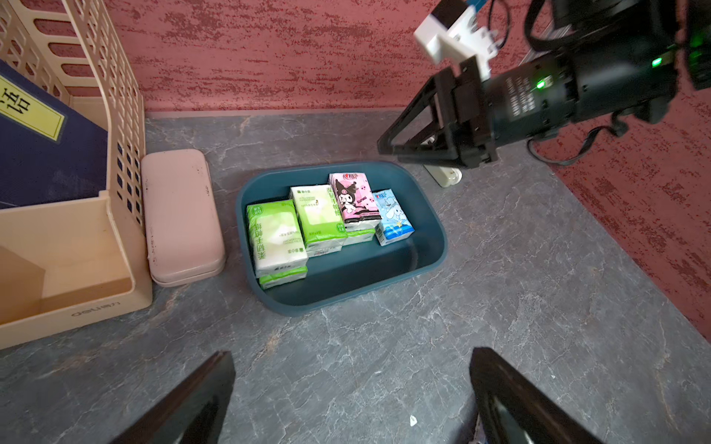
<question>How far away from the viewer does the slim pink case at pixel (x=183, y=233) sit? Reply in plain English.</question>
<answer>It's 10.7 in away.</answer>
<question>side-to-side offset of the dark teal storage box at pixel (x=346, y=273) from fingertips
Reply in plain English.</question>
<answer>0.3 in to the left to line up with the dark teal storage box at pixel (x=346, y=273).</answer>
<question>Give the lateral move that would center the gripper on the slim pink case at pixel (x=183, y=233). Reply in plain English.</question>
<answer>I'd say 7.2 in to the left.</answer>
